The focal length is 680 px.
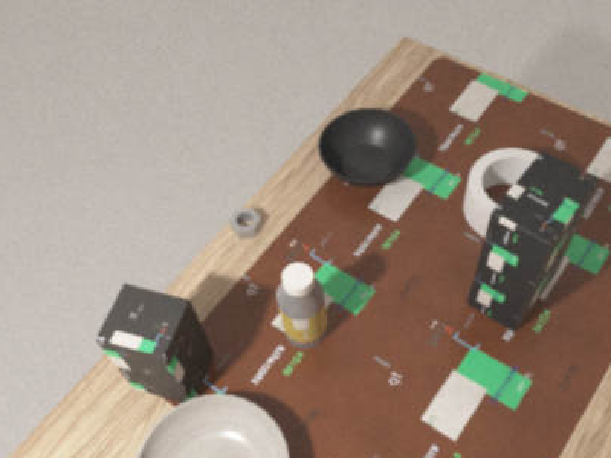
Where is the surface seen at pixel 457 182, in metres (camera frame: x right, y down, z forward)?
(0.187, -0.057, 0.836)

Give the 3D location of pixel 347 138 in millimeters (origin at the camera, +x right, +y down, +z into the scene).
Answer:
(54, -115, 873)

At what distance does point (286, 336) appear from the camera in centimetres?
72.7

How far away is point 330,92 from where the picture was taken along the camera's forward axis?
2094 millimetres

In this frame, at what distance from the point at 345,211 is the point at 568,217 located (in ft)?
0.967

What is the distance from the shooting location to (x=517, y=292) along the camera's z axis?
2.162 feet

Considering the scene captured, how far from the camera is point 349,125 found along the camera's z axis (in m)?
0.871

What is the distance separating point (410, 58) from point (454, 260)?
338 millimetres

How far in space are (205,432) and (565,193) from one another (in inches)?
16.29

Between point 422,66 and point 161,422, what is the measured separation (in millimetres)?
599

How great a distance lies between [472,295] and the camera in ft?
2.355

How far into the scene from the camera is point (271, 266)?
78.6 centimetres

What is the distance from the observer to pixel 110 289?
68.64 inches

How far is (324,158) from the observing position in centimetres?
83.5

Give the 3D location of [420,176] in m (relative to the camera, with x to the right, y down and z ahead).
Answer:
(0.143, -0.065, 0.846)

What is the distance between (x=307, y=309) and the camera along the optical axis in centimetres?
65.7
